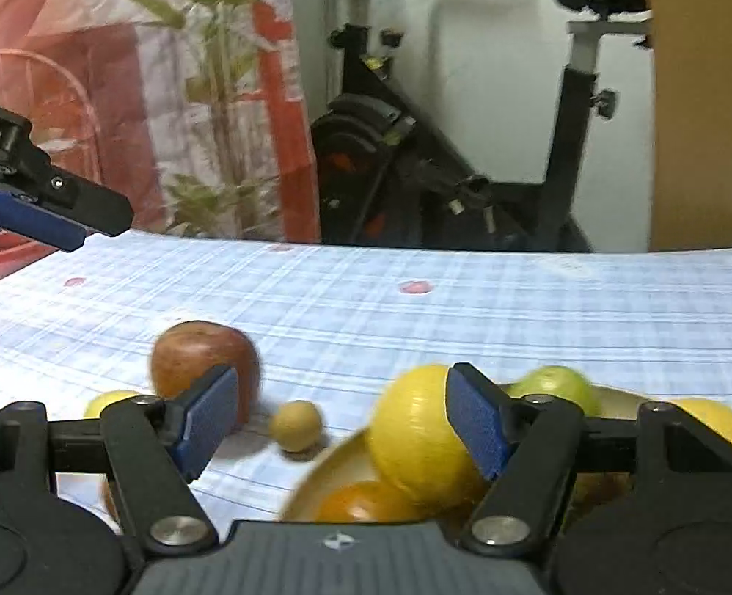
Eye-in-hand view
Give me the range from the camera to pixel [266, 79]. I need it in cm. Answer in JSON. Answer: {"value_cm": 113.7}
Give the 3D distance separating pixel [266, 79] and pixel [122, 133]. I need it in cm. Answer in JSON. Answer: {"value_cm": 35.7}
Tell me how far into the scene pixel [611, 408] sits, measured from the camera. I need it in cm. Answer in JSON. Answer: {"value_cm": 21.5}
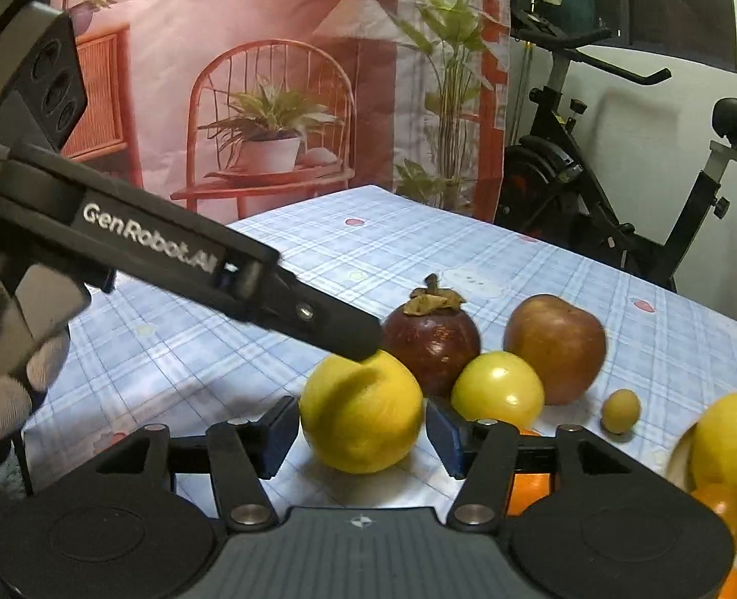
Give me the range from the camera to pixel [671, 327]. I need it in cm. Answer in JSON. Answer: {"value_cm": 28.1}
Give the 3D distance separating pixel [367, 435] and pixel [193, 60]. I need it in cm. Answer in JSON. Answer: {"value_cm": 84.9}
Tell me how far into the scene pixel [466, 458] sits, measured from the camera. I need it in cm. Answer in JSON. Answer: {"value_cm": 8.7}
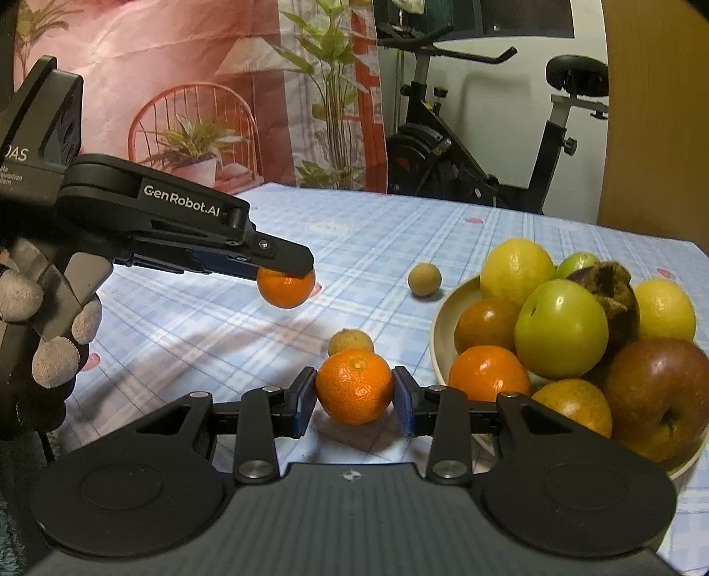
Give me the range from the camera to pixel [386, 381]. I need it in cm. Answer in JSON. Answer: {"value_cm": 12.4}
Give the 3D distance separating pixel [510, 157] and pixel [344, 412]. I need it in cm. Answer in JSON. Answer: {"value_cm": 133.8}
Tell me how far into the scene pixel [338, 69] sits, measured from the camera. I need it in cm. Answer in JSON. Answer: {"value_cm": 96.0}
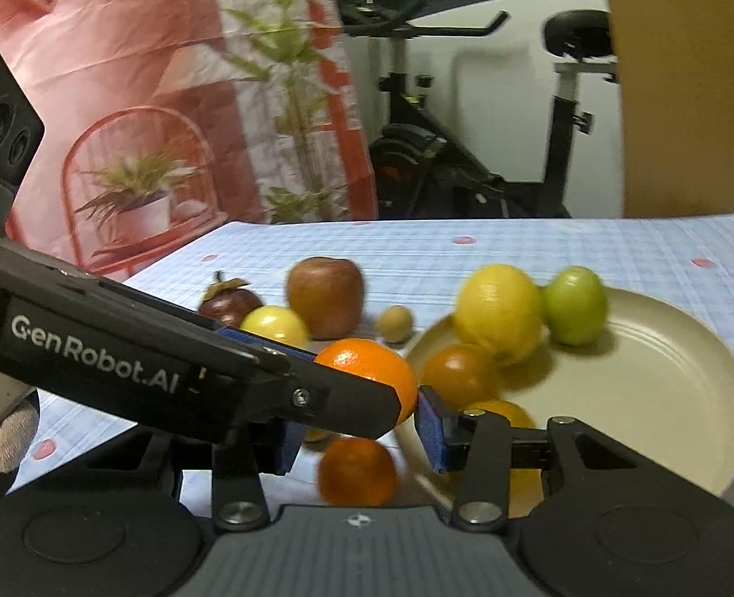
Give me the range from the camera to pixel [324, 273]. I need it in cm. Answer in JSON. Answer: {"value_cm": 28.6}
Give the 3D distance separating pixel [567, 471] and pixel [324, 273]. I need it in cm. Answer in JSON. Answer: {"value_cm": 23.6}
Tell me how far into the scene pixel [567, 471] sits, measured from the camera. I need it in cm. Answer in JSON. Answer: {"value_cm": 6.4}
